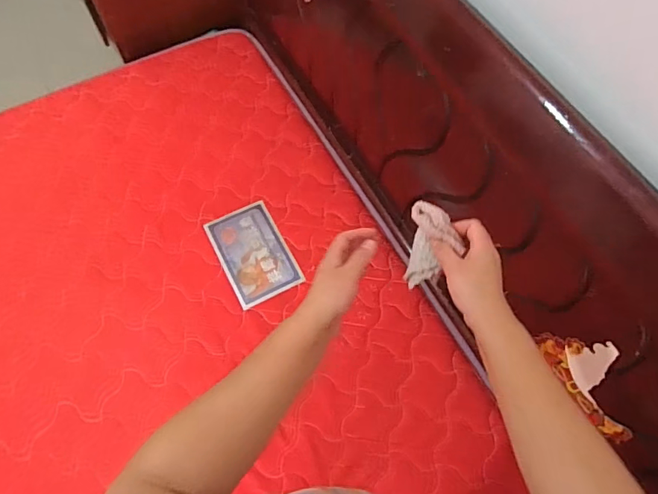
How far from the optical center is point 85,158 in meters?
1.295

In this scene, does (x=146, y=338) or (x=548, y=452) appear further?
(x=146, y=338)

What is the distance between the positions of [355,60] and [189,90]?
614mm

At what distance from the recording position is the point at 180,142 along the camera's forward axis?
1329mm

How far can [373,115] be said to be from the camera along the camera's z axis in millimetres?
1043

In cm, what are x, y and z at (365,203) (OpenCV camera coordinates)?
(10.1, -12.0, 123.1)

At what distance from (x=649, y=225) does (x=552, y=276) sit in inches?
7.12

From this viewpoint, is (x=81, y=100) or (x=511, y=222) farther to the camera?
(x=81, y=100)

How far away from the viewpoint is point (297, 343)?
472 mm

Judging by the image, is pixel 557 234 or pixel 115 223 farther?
pixel 115 223

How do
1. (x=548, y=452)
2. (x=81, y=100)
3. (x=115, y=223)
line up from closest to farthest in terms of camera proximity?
(x=548, y=452)
(x=115, y=223)
(x=81, y=100)

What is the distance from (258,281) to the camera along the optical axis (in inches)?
44.61

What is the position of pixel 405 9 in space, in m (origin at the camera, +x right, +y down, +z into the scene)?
(0.148, -0.461, 0.858)

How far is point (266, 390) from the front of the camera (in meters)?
0.454

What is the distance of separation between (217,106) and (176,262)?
0.535 meters

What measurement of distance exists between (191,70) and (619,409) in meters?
1.431

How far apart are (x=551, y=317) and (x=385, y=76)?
23.64 inches

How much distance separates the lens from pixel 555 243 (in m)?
0.727

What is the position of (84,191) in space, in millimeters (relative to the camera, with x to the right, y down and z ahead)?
(-696, -157, 1258)

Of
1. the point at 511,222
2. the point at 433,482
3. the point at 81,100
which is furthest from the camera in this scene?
the point at 81,100

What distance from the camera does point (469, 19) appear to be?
0.732m

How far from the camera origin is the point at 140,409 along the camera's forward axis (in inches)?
39.80

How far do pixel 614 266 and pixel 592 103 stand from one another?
0.911 ft
